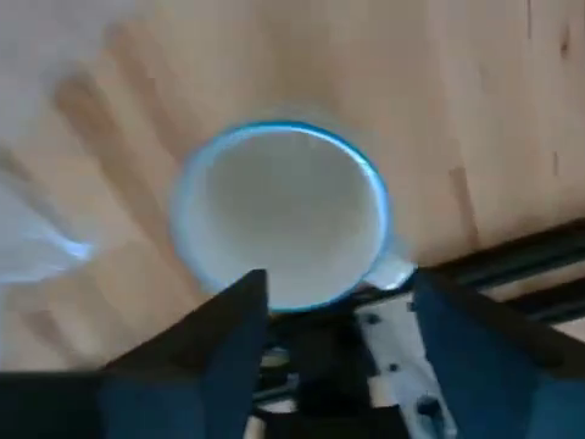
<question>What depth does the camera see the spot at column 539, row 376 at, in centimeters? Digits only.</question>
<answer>5.7</answer>
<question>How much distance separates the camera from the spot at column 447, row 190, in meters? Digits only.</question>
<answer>0.258</answer>
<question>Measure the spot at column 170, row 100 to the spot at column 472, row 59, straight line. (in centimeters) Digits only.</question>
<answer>17.5</answer>
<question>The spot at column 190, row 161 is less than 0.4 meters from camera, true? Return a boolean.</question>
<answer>True</answer>
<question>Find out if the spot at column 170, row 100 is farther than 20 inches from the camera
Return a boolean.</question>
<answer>False</answer>
